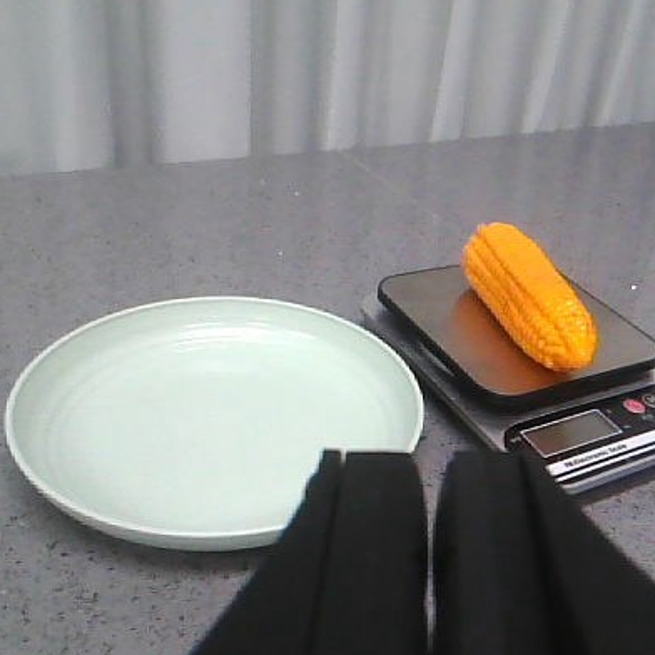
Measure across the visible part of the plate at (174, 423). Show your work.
True size ≈ 19.0 cm
Edge pixels: (5, 423), (421, 423)
Size in pixels = 421 − 5 = 416 px
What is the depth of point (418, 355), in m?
0.486
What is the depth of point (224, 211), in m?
0.669
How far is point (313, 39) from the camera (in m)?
0.748
